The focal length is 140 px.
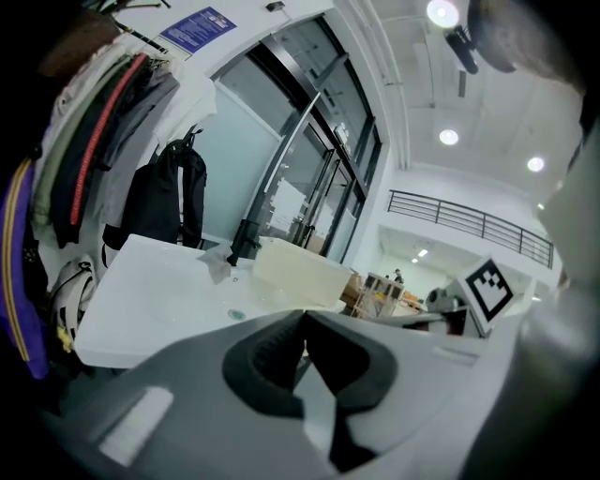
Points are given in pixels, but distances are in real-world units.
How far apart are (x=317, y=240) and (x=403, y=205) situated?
356.3 cm

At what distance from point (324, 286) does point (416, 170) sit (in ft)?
19.234

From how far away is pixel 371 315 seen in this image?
1.866 m

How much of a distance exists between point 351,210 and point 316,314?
336.0 cm

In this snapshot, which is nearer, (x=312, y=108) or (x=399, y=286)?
(x=312, y=108)

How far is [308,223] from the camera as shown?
2047 millimetres

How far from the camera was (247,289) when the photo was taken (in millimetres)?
492

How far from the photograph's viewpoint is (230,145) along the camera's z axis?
3.352 feet

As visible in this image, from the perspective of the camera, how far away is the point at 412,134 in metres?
2.978

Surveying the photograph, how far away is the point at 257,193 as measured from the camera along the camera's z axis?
1.326 meters

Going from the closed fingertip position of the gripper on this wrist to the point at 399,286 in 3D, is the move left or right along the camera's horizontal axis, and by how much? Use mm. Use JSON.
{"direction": "right", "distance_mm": 1343}

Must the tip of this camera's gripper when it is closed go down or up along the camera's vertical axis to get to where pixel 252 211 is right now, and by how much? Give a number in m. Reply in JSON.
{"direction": "up", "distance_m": 0.307}

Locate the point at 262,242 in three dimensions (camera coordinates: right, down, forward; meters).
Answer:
(-0.147, 0.016, 0.478)

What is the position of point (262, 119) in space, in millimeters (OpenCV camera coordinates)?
(-422, -1205, 1162)

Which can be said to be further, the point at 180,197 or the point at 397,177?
the point at 397,177

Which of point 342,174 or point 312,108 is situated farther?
point 342,174

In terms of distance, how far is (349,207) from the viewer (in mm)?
3074

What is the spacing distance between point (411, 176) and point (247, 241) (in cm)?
571.7

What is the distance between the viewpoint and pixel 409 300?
5145mm

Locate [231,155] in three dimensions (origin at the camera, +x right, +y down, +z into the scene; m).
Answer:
(-0.645, -0.727, 1.060)

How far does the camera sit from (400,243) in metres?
4.663

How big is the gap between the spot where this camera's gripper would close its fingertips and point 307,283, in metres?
0.363

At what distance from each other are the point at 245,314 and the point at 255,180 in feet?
4.104

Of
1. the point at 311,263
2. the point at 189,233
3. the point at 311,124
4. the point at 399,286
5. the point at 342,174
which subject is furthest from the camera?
the point at 342,174

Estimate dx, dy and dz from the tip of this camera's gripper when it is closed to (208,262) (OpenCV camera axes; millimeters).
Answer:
(-313, 27, 287)

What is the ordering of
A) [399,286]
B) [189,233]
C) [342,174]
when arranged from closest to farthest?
[189,233] → [399,286] → [342,174]

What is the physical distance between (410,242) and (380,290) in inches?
136.84
